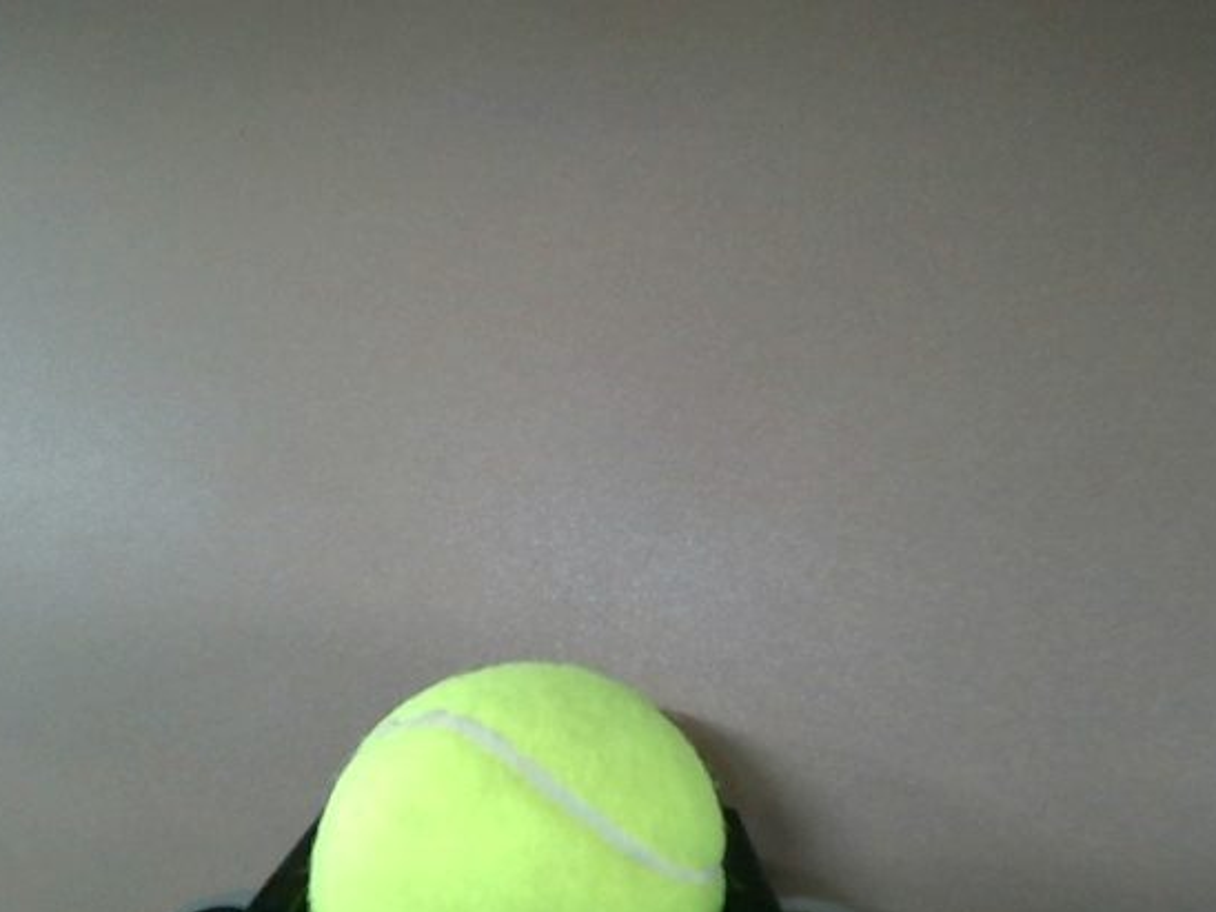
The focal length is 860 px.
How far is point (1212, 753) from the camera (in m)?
0.133
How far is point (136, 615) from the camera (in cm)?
20.4
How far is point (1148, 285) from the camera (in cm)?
15.1
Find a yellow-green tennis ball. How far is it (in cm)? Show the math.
Location: (515, 888)
Opposite edges: (311, 864), (720, 864)
Size in the image = 720 − 311 = 409 px
Actual size ≈ 5.9 cm
Distance from the camera = focal length × actual size / size in the image = 860 × 5.9 / 409 = 12.4 cm
